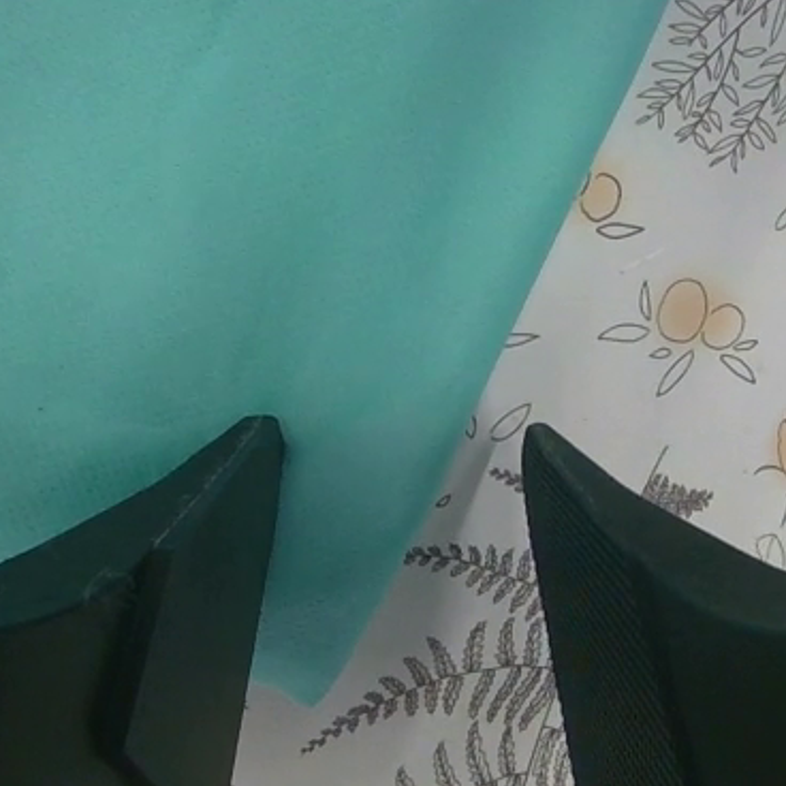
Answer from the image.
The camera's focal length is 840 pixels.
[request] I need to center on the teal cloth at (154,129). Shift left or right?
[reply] Left
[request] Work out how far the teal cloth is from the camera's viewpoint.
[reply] 14cm
